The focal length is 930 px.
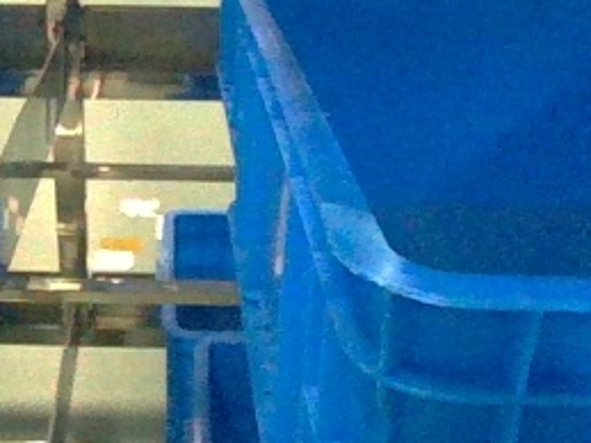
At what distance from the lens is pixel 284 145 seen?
333 mm

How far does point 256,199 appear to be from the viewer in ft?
1.54

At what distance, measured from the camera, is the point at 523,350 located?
23.3 cm

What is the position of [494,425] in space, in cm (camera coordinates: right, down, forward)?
(4.8, 5.0, 24.5)

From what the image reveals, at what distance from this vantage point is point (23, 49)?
1.03 m

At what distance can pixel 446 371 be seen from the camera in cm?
23.9

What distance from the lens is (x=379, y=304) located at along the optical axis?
0.769ft

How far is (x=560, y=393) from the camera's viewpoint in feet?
0.80

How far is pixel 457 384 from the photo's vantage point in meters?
0.24

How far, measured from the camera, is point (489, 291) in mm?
228
